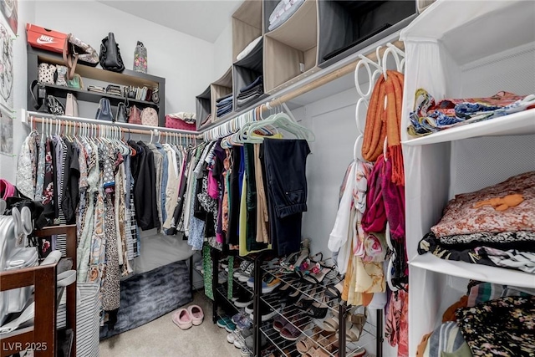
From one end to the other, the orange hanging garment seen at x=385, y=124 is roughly 0.43 m.
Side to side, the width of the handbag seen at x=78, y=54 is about 0.31 m.
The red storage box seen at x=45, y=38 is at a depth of 2.03 m.
